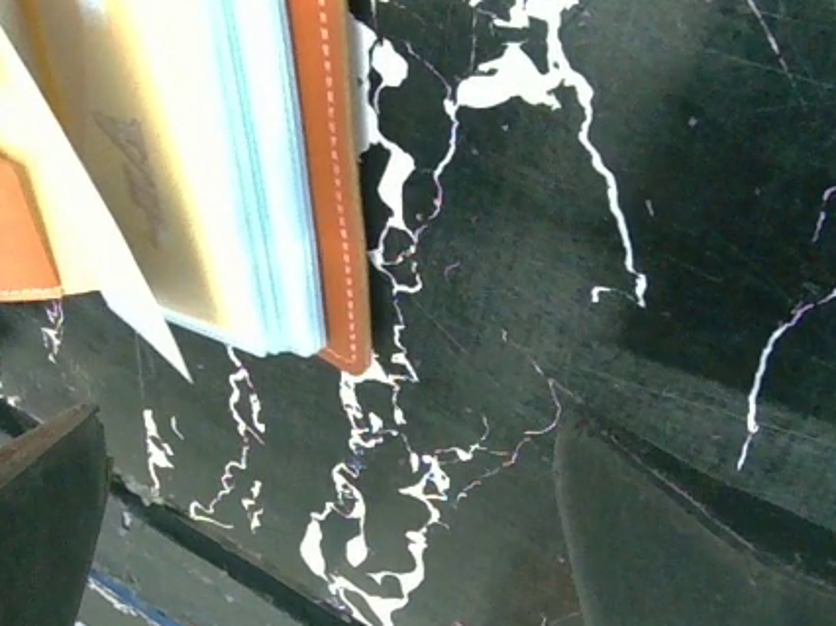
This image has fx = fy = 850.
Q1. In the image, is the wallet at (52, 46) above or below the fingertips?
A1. The wallet at (52, 46) appears above the fingertips in the image.

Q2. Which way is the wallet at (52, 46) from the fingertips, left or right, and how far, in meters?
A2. It's 0.060 m to the left.

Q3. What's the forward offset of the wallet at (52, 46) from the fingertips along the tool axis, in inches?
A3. About 3.3 in along the axis.

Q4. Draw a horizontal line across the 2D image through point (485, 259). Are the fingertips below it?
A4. Yes.

